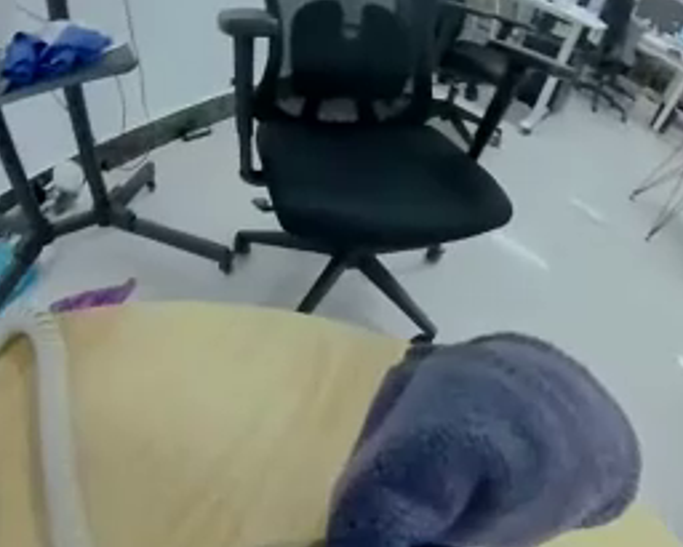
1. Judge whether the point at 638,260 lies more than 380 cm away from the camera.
No
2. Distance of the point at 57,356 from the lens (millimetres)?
Around 175 mm
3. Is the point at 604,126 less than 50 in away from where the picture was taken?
No
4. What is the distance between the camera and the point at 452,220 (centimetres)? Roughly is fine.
Around 78 cm
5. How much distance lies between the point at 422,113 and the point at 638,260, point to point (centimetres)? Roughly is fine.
Around 134 cm
